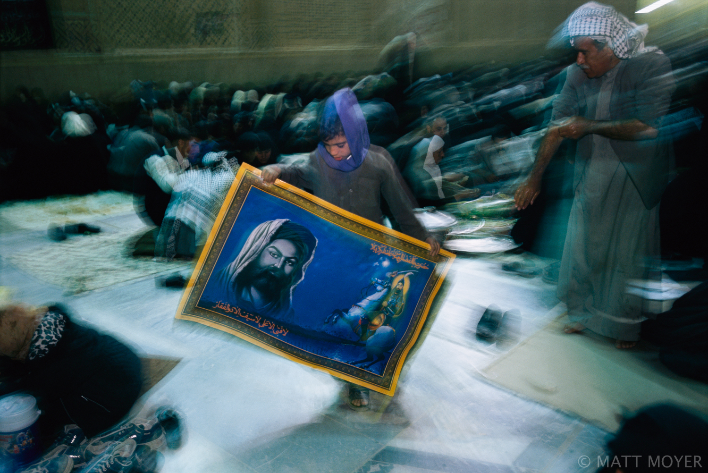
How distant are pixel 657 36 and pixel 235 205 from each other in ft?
6.97

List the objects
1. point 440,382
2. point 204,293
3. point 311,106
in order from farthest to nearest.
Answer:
point 311,106
point 440,382
point 204,293

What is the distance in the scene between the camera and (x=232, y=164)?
313 cm

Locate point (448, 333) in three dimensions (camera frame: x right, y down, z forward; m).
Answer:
(0.55, 0.57, 2.62)

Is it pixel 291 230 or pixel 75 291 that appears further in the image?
pixel 75 291

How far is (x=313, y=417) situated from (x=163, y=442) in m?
0.59

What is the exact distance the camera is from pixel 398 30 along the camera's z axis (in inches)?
104

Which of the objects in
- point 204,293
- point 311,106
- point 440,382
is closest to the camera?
point 204,293

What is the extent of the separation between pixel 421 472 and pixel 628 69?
6.42 ft

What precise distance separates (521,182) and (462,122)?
1.15 m

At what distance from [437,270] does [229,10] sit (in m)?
2.04

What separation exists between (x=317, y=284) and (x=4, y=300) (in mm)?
1273

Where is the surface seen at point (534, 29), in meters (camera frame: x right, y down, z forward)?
(0.99, -1.14, 2.45)

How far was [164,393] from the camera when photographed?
205cm

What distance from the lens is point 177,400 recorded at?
202cm

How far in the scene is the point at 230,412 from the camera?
1936mm

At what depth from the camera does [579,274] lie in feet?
7.98

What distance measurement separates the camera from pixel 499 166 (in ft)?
10.7

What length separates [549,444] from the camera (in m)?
1.74

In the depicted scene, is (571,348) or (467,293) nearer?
(571,348)

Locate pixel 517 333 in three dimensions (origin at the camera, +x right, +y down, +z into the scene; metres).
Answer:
(0.95, 0.56, 2.59)

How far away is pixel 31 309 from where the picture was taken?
1626 mm

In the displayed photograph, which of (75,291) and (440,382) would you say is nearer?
(440,382)
